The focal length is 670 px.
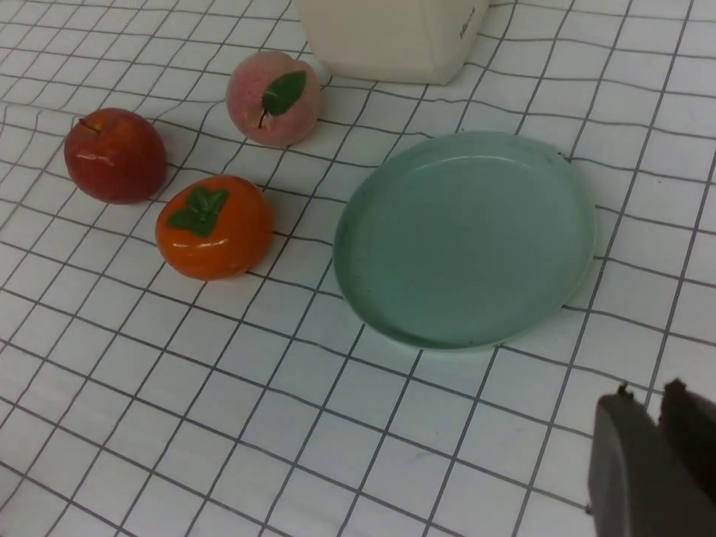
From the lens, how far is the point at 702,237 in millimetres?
443

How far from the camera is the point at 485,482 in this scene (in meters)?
0.399

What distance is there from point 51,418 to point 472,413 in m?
0.318

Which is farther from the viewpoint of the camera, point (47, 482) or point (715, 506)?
point (47, 482)

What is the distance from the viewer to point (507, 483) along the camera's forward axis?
39.4 cm

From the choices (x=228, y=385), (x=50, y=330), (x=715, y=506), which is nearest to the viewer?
(x=715, y=506)

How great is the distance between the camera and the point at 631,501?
8.0 cm

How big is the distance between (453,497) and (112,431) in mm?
253

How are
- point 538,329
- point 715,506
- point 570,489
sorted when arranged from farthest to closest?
point 538,329, point 570,489, point 715,506

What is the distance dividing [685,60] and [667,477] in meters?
0.528

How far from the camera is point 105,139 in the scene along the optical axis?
563 millimetres

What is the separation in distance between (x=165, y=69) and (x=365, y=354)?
1.361 feet

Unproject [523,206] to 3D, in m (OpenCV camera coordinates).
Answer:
(0.121, -0.046, 0.491)

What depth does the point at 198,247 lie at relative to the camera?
49.3cm

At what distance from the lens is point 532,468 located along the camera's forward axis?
395 millimetres

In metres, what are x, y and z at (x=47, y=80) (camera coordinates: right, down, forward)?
(-0.346, -0.210, 0.776)

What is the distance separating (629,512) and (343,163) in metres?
0.510

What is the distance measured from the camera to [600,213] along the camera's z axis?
0.473 m

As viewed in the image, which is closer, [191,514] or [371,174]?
[191,514]

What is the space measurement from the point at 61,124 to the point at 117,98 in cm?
6.4

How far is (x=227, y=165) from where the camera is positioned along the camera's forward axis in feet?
2.004

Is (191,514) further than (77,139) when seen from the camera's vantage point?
No

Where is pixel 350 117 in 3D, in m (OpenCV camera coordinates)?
(-0.006, -0.134, 0.601)
